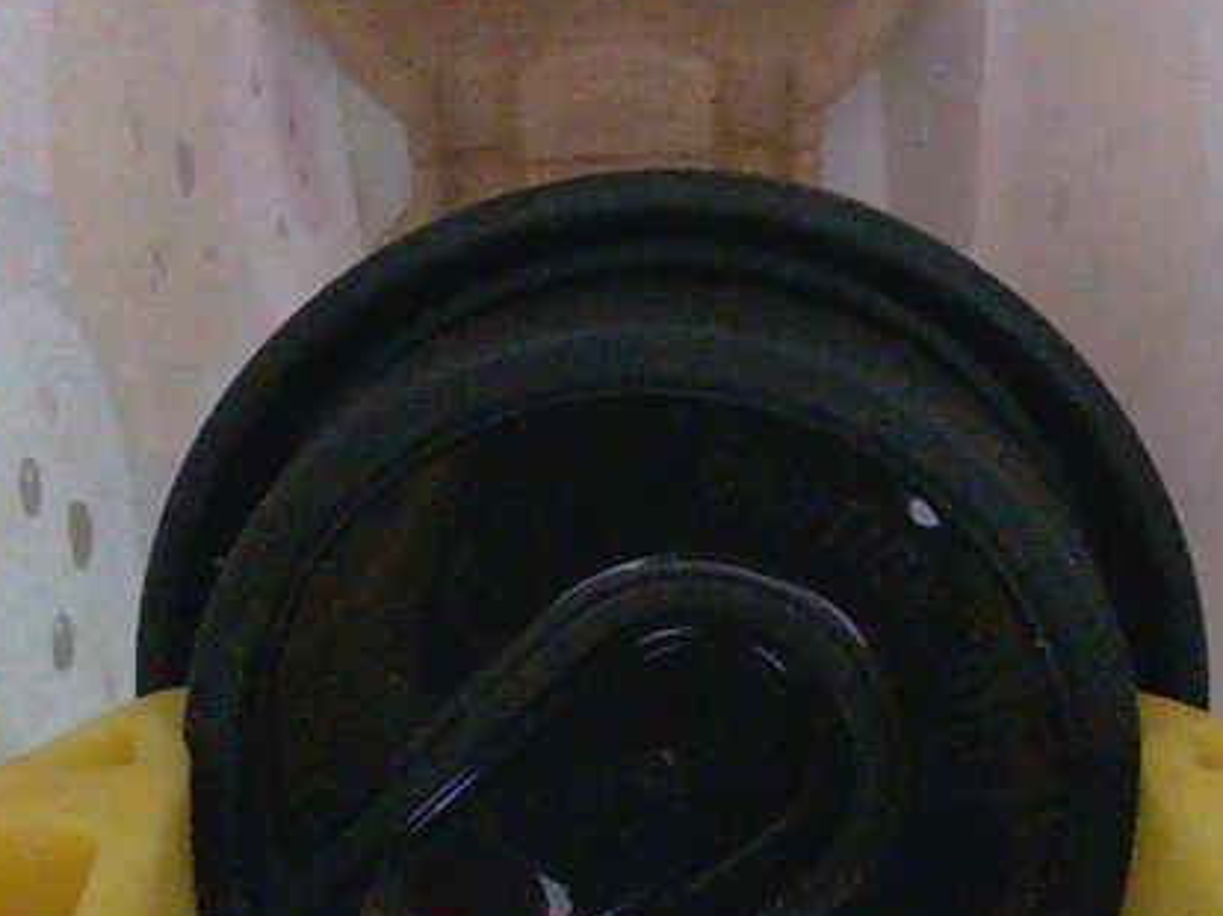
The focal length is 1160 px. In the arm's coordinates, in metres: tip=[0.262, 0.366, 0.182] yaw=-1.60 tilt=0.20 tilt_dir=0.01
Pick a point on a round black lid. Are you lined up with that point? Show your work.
Round black lid: pixel (669, 489)
Where the gripper would land: (684, 764)
Offset right in the picture ≈ -0.002 m
Offset up in the picture ≈ 0.028 m
Picture right, in the arm's axes = (cos(yaw), sin(yaw)) = (cos(-1.60), sin(-1.60)) = (-0.029, -1.000)
Picture up, in the arm's axes = (-sin(yaw), cos(yaw)) = (1.000, -0.029)
Move = offset right × picture right + offset up × picture up = -0.002 × (-0.029, -1.000) + 0.028 × (1.000, -0.029) = (0.028, 0.001) m
Target = tip + move = (0.262, 0.366) + (0.028, 0.001) = (0.290, 0.367) m
Distance to move = √(0.028² + 0.001²) = 0.028 m
Lined up (within 0.02 m)? 0.028 ≥ 0.02, so no
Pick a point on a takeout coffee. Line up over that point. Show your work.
Takeout coffee: pixel (669, 666)
Where the gripper would land: (684, 764)
Offset right in the picture ≈ -0.001 m
Offset up in the picture ≈ 0.016 m
Picture right, in the arm's axes = (cos(yaw), sin(yaw)) = (cos(-1.60), sin(-1.60)) = (-0.029, -1.000)
Picture up, in the arm's axes = (-sin(yaw), cos(yaw)) = (1.000, -0.029)
Move = offset right × picture right + offset up × picture up = -0.001 × (-0.029, -1.000) + 0.016 × (1.000, -0.029) = (0.016, 0.001) m
Target = tip + move = (0.262, 0.366) + (0.016, 0.001) = (0.278, 0.367) m
Distance to move = √(0.016² + 0.001²) = 0.016 m
Lined up already (within 0.02 m)? 0.016 < 0.02, so yes
